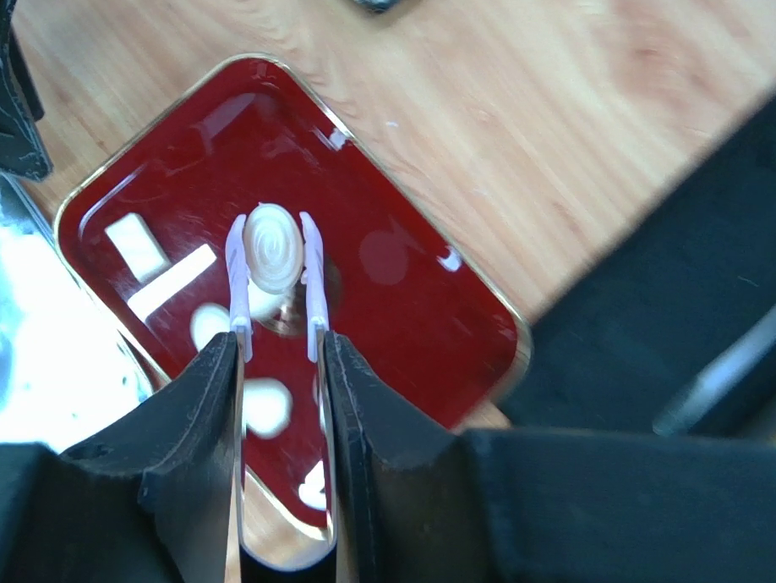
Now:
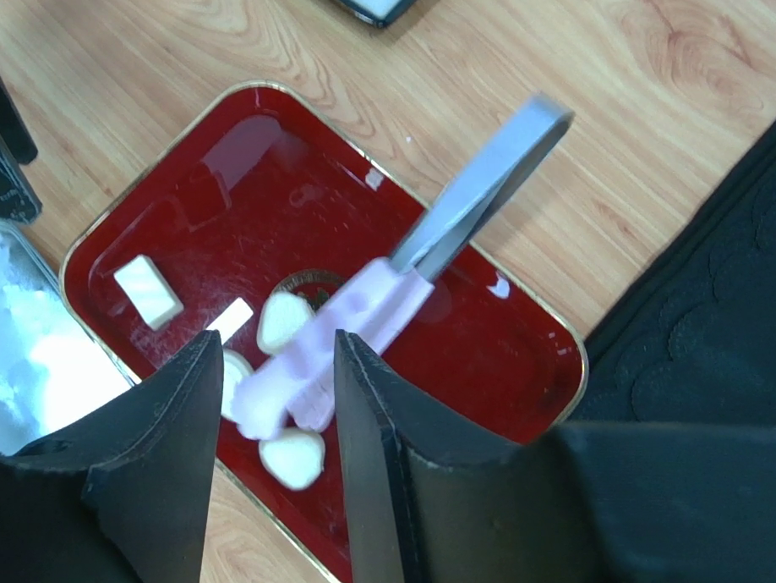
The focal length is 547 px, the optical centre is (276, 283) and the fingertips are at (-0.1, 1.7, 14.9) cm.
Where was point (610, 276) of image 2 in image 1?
[554, 267]
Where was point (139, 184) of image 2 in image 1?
[135, 144]
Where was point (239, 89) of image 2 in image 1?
[240, 59]
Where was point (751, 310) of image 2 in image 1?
[666, 310]
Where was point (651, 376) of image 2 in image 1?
[576, 360]
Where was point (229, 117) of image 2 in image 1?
[227, 86]
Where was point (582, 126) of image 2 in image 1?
[550, 129]
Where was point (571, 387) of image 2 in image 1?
[508, 363]
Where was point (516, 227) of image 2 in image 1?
[482, 217]
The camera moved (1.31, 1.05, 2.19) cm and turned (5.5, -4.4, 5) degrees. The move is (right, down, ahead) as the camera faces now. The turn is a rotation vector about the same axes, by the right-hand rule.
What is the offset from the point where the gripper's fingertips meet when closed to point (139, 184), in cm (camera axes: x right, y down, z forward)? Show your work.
Match in image 1: (135, 144)
Lens distortion: small
With the camera's turn undone = (135, 144) rotated by (-5.5, 4.4, -5) degrees = (172, 211)
Disparity in x = 172 - 139 = 33 px
Pixels from centre = 172 - 276 = -104 px
Depth = (focal length * move right - pixels from centre * move ahead) / disparity = (547 * 1.31 - (-104) * 2.19) / 33 = (716.57 - (-227.76)) / 33 = 944.33 / 33 = 28.6 cm
Right of the camera = (x - centre x) * depth / focal length = (139 - 276) * 28.6 / 547 = -7.2 cm
Down from the camera = (y - centre y) * depth / focal length = (184 - 283) * 28.6 / 547 = -5.2 cm
Offset = (right, down, depth) - fingertips = (-7.2, -5.2, 28.6) - (-0.1, 1.7, 14.9) = (-7.1, -6.9, 13.7) cm
Between the fingers? no
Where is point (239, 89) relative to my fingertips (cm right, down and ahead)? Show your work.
Match in image 1: (240, 59)
Lens distortion: small
With the camera's turn undone = (240, 59) rotated by (-5.5, 4.4, -5) degrees = (266, 121)
Disparity in y = 121 - 89 = 32 px
Pixels from centre = 121 - 283 = -162 px
Depth = (focal length * move down - pixels from centre * move ahead) / disparity = (547 * 1.05 - (-162) * 2.19) / 32 = (574.35 - (-354.78)) / 32 = 929.13 / 32 = 29.0 cm
Right of the camera = (x - centre x) * depth / focal length = (239 - 276) * 29.0 / 547 = -2.0 cm
Down from the camera = (y - centre y) * depth / focal length = (89 - 283) * 29.0 / 547 = -10.3 cm
Offset = (right, down, depth) - fingertips = (-2.0, -10.3, 29.0) - (-0.1, 1.7, 14.9) = (-1.9, -12.0, 14.1) cm
Between the fingers? no
